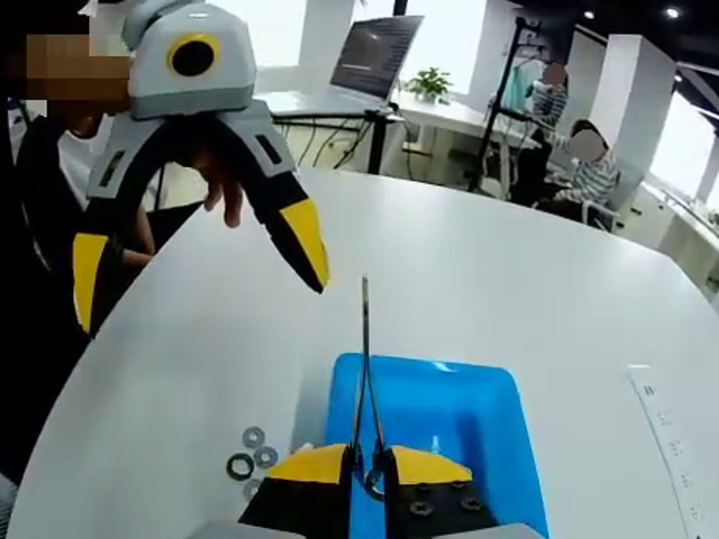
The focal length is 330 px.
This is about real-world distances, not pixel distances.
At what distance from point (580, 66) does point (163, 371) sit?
4757 mm

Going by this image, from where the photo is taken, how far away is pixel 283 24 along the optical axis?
3.18m

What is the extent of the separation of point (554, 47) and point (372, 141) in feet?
4.08

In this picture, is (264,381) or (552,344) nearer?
(264,381)

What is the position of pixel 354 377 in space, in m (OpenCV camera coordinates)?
(-0.004, 0.068, 0.201)

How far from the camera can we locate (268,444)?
193mm

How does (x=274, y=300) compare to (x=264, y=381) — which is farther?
(x=274, y=300)

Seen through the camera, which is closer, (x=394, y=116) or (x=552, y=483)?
(x=552, y=483)

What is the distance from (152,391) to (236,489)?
0.10 m

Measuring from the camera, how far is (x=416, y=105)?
2193 millimetres

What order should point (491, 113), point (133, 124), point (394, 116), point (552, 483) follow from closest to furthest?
point (133, 124)
point (552, 483)
point (394, 116)
point (491, 113)

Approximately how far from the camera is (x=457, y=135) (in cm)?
251.1

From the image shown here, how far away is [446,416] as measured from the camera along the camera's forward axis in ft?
0.73

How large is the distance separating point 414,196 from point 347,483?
1.811 ft

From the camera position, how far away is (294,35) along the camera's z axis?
326.6 cm

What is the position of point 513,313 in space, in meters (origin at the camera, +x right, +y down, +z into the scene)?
(0.175, 0.047, 0.345)

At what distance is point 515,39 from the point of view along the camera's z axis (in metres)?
1.30

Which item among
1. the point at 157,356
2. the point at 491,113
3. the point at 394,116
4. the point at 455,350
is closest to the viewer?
the point at 157,356

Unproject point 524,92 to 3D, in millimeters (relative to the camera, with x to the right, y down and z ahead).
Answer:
(855, -963, 1423)

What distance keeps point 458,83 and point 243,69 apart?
4.19m

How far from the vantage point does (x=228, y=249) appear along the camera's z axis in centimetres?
37.3

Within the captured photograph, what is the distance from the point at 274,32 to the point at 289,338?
14.294 ft

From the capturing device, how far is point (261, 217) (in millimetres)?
177
